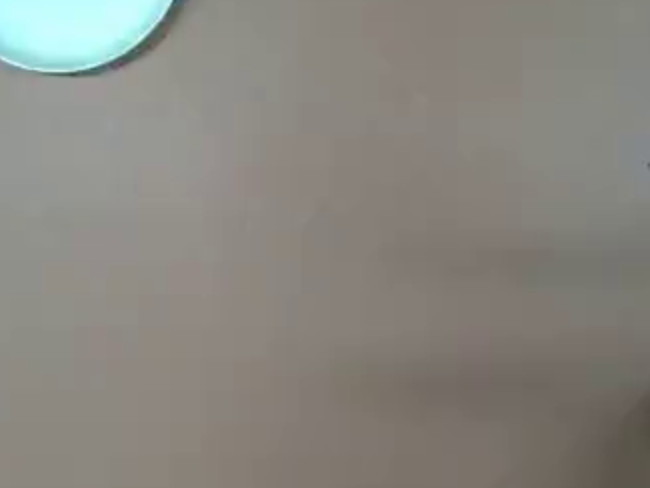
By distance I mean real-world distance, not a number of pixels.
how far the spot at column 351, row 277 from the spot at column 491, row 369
roughly 12.9 cm
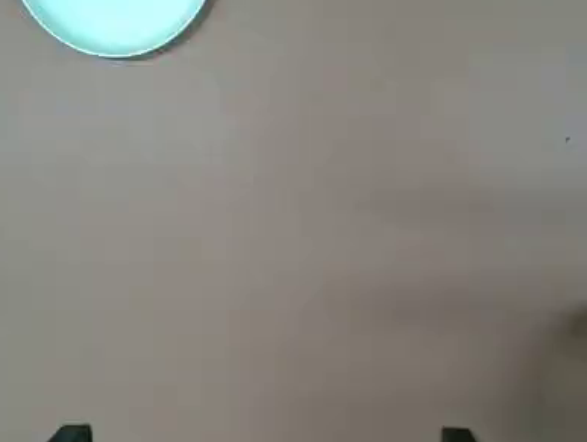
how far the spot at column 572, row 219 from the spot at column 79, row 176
roughly 48.5 cm
